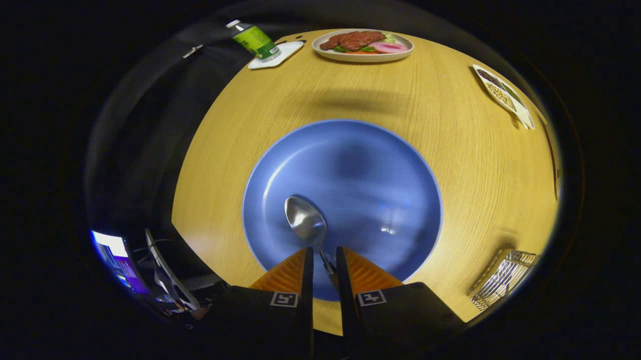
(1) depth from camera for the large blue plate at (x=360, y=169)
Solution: It's roughly 6.5 in from the lens.
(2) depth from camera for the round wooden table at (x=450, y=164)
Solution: It's roughly 5.6 in from the lens.
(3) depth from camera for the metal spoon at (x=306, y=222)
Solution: It's roughly 6.7 in from the lens.
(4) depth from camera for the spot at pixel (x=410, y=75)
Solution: It's roughly 6.5 in from the lens.
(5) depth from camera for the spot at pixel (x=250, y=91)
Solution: It's roughly 10.2 in from the lens.
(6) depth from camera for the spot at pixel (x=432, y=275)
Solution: It's roughly 5.1 in from the lens.
